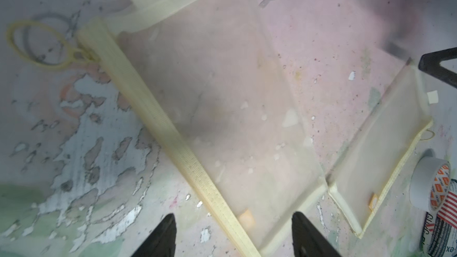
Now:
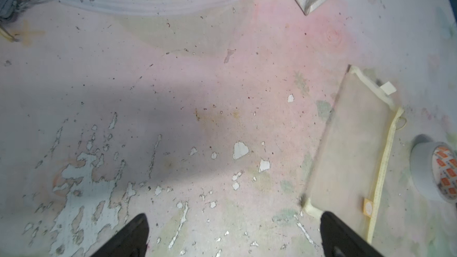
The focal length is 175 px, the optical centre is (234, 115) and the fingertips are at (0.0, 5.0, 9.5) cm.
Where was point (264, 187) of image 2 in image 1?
[301, 164]
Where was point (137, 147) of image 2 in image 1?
[182, 79]
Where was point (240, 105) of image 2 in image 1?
[304, 65]
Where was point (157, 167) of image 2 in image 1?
[201, 112]
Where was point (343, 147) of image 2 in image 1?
[376, 143]
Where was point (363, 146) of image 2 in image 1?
[389, 147]
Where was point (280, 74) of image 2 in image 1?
[351, 43]
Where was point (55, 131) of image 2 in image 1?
[69, 14]
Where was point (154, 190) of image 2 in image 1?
[193, 139]
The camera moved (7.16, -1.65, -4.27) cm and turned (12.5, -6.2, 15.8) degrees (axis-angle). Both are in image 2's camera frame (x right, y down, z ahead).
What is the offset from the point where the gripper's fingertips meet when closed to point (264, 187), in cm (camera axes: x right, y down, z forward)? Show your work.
In image 1: (301, 164)
Lens distortion: small
With the camera's turn undone = (301, 164) rotated by (-12.5, 6.2, -15.8) degrees = (348, 186)
Shift in x = 348 - 264 = 84 px
Pixels from centre = 348 - 234 = 114 px
Depth = (focal length * move right - pixels from centre * move ahead) / shift = (175 * 7.16 - 114 * (-4.27)) / 84 = (1253 - (-486.78)) / 84 = 1739.78 / 84 = 20.7 cm
Right of the camera ≈ 3.5 cm
Down from the camera ≈ 7.9 cm
From the fingertips = (right, down, depth) - fingertips = (3.5, 7.9, 20.7) - (0.0, 5.0, 9.5) = (3.5, 2.9, 11.2) cm
Between the fingers? no
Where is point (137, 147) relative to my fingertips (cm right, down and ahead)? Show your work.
In image 1: (182, 79)
Lens distortion: small
With the camera's turn undone = (182, 79) rotated by (-12.5, 6.2, -15.8) degrees = (200, 130)
Shift in x = 200 - 137 = 63 px
Pixels from centre = 200 - 234 = -34 px
Depth = (focal length * move right - pixels from centre * move ahead) / shift = (175 * 7.16 - (-34) * (-4.27)) / 63 = (1253 - 145.18) / 63 = 1107.82 / 63 = 17.6 cm
Right of the camera ≈ -9.8 cm
Down from the camera ≈ 2.9 cm
From the fingertips = (right, down, depth) - fingertips = (-9.8, 2.9, 17.6) - (0.0, 5.0, 9.5) = (-9.8, -2.1, 8.1) cm
Between the fingers? no
